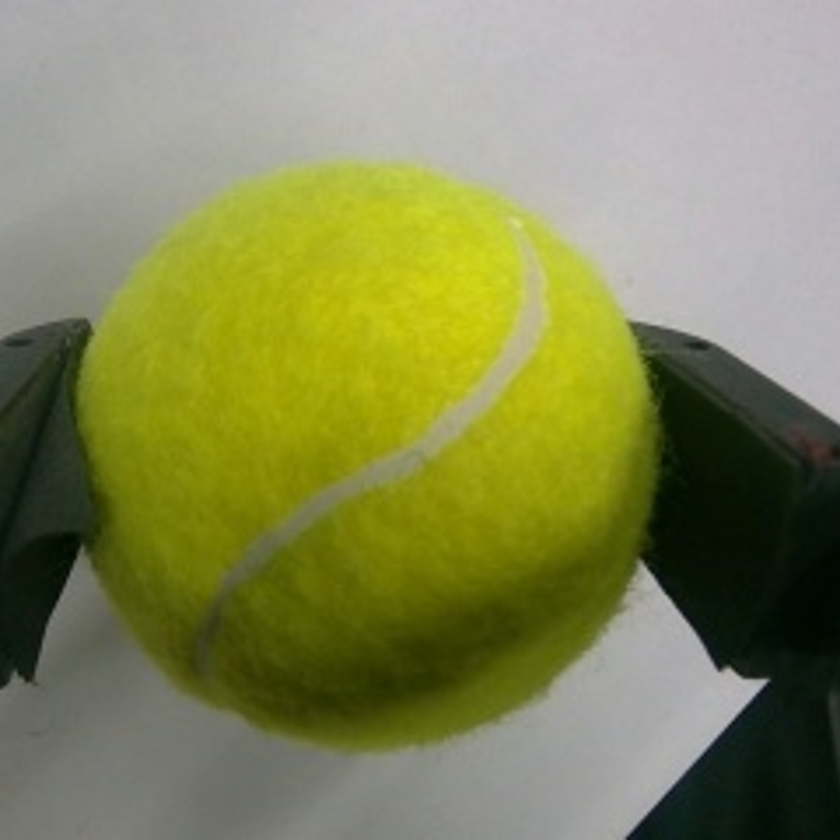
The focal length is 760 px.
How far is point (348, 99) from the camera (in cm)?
14.7
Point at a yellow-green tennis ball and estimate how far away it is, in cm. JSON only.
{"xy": [369, 411], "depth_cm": 5.7}
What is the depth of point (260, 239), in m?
0.06
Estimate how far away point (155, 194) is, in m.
0.14
